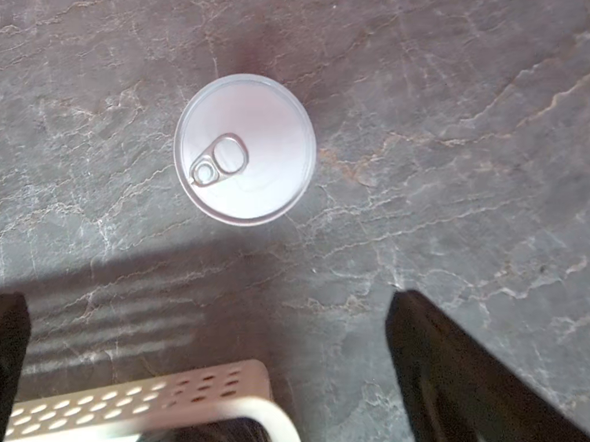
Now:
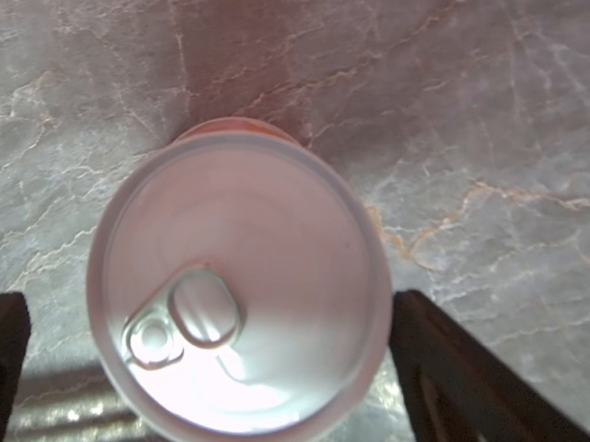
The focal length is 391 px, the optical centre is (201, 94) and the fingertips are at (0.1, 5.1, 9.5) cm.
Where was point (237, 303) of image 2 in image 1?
[244, 152]
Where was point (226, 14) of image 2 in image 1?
[240, 46]
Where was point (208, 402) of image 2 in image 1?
[232, 203]
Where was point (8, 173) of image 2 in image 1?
[115, 138]
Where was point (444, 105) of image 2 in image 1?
[367, 90]
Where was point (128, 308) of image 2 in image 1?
[192, 158]
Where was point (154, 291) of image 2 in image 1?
[205, 150]
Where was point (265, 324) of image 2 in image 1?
[258, 158]
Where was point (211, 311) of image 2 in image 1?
[232, 157]
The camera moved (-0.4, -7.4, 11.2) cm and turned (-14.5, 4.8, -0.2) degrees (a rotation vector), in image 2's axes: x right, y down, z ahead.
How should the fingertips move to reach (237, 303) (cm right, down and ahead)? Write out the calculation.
In image 1: (244, 152)
Lens distortion: small
With the camera's turn undone = (244, 152) rotated by (14.5, -4.8, 0.2) degrees = (211, 52)
Disparity in y = 52 - 303 = -251 px
Pixels from centre = 52 - 94 = -42 px
Depth = (focal length · move down - pixels from centre · move ahead) / disparity = (391 · (-7.4) - (-42) · 11.2) / (-251) = (-2893.4 - (-470.4)) / (-251) = -2423 / (-251) = 9.7 cm
Right of the camera ≈ 0.9 cm
Down from the camera ≈ 4.8 cm
Offset = (right, down, depth) - fingertips = (0.9, 4.8, 9.7) - (0.1, 5.1, 9.5) = (0.8, -0.3, 0.2) cm
Between the fingers? yes
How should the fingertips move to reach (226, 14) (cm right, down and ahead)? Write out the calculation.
In image 1: (240, 46)
Lens distortion: small
With the camera's turn undone = (240, 46) rotated by (14.5, -4.8, 0.2) degrees = (209, -59)
Disparity in y = -59 - 14 = -73 px
Pixels from centre = -59 - 94 = -153 px
Depth = (focal length · move down - pixels from centre · move ahead) / disparity = (391 · (-7.4) - (-153) · 11.2) / (-73) = (-2893.4 - (-1713.6)) / (-73) = -1179.8 / (-73) = 16.2 cm
Right of the camera ≈ 1.0 cm
Down from the camera ≈ -3.1 cm
Offset = (right, down, depth) - fingertips = (1.0, -3.1, 16.2) - (0.1, 5.1, 9.5) = (0.9, -8.2, 6.7) cm
Between the fingers? no
